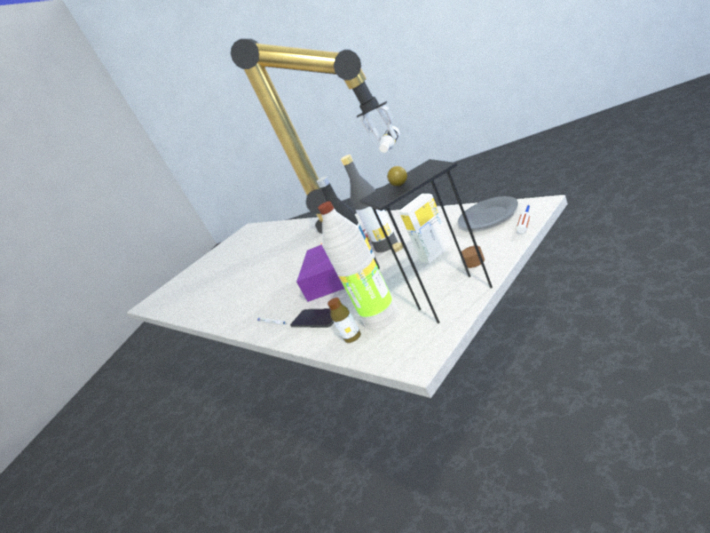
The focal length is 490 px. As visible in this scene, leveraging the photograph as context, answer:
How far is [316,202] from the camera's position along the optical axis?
1.777 metres

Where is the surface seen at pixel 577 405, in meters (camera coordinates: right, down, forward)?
(0.720, 0.450, 1.575)

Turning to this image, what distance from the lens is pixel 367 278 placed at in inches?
42.06

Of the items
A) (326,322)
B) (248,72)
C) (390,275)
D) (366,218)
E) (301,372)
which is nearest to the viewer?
(326,322)

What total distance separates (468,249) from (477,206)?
0.922ft

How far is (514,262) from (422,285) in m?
0.261

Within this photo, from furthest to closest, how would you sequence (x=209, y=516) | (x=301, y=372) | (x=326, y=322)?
(x=301, y=372) > (x=209, y=516) > (x=326, y=322)

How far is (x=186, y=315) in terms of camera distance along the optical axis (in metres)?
1.723

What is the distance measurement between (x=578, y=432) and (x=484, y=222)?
2.384 feet

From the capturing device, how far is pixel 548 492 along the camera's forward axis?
137.4 cm

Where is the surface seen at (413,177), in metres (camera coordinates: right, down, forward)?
(0.117, -0.180, 0.981)

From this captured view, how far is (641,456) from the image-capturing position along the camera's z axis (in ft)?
4.426

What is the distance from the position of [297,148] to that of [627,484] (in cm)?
142.3

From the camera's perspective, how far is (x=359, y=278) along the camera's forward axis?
1063 mm

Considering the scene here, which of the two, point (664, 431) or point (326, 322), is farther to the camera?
point (664, 431)

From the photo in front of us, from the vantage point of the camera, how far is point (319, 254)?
4.817 feet

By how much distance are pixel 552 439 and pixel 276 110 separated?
54.62 inches

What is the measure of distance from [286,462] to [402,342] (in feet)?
3.742

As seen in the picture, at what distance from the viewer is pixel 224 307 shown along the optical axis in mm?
1637

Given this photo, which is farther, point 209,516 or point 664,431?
point 209,516

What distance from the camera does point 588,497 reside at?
51.83 inches

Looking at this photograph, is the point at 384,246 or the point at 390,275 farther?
the point at 384,246

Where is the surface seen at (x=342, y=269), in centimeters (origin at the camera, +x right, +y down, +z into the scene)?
(-2.8, 0.7, 105.9)
